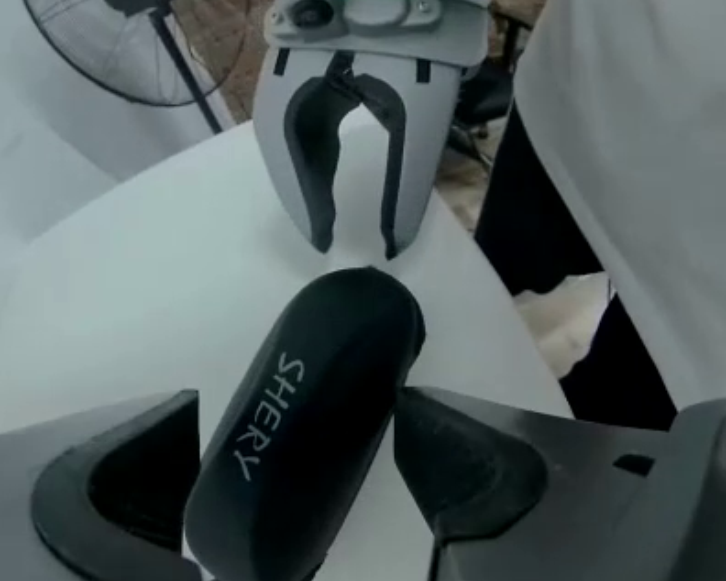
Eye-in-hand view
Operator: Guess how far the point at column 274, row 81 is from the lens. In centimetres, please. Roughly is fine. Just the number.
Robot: 11
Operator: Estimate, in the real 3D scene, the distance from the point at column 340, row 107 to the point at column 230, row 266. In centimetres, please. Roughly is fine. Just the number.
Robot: 14
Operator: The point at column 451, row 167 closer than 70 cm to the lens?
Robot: No.
